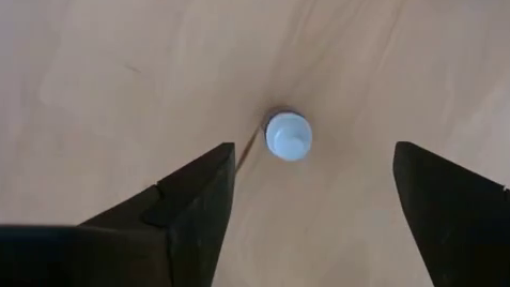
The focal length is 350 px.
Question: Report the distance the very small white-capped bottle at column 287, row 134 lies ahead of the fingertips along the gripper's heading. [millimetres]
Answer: 21

